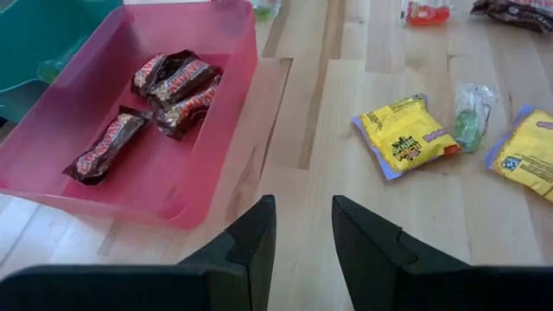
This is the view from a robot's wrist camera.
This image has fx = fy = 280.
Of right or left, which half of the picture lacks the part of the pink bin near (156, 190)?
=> right
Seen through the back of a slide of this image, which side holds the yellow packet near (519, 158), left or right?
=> left
